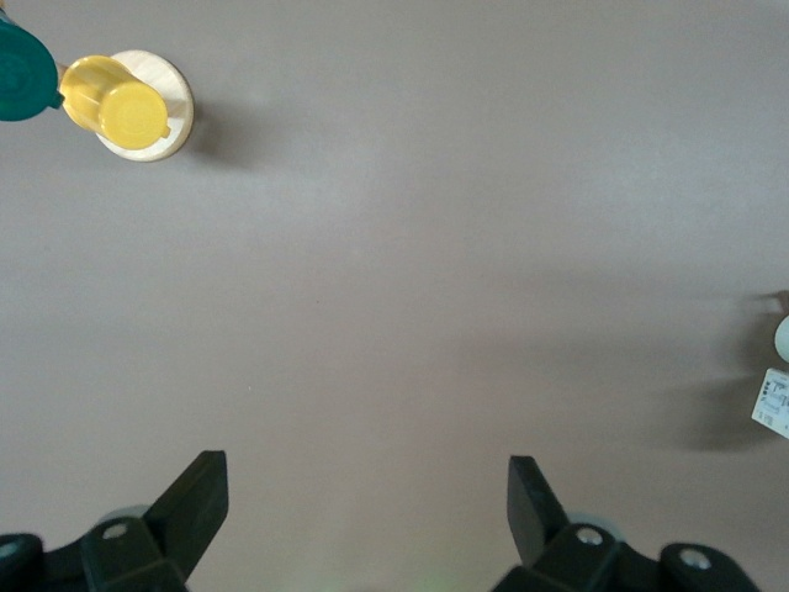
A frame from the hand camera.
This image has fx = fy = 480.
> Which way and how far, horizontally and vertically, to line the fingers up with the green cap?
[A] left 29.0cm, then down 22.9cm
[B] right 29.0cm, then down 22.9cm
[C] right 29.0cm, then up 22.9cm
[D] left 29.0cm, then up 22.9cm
[D]
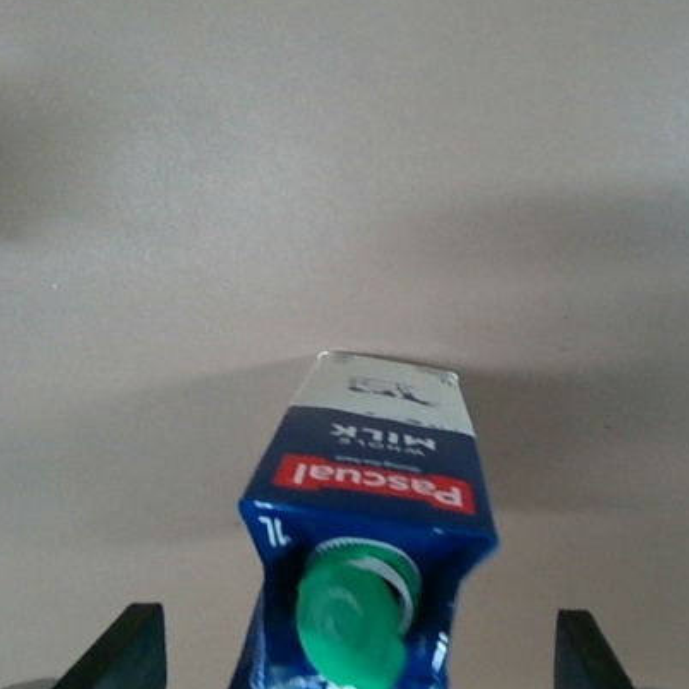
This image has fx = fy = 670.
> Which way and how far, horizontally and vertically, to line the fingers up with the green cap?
left 0.0cm, then up 1.5cm
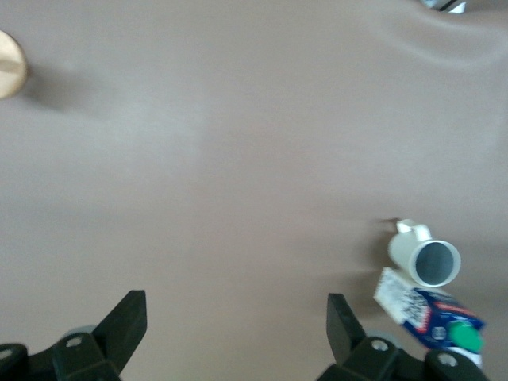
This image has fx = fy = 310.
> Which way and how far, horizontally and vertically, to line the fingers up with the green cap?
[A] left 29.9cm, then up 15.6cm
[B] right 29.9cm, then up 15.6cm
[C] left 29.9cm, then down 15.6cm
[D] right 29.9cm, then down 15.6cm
[D]
